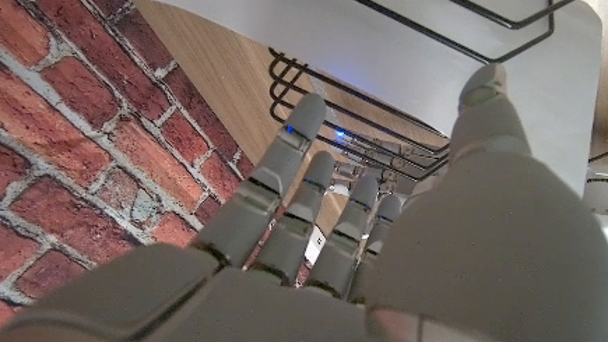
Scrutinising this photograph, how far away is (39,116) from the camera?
483 mm

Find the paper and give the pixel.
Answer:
(428, 74)

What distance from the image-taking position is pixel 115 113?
1.797 ft

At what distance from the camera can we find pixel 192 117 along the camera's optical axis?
644 mm

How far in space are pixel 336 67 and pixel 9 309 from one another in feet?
1.639

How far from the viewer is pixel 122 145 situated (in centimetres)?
54.7

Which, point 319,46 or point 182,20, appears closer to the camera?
point 319,46

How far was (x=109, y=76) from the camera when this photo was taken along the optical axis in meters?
0.548

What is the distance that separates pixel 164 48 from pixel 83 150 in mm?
211

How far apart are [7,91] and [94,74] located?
98 mm

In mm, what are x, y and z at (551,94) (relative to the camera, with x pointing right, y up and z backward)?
(153, 45, -175)

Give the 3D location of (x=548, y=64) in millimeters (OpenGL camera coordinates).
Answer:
(155, 63, -182)

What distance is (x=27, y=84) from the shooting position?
0.478 meters

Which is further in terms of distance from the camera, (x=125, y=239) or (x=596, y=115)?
(x=125, y=239)

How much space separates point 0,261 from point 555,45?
0.603 metres

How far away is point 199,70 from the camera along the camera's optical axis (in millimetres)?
614

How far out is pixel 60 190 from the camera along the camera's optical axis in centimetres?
48.5

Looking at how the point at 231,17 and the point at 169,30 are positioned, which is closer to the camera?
the point at 231,17
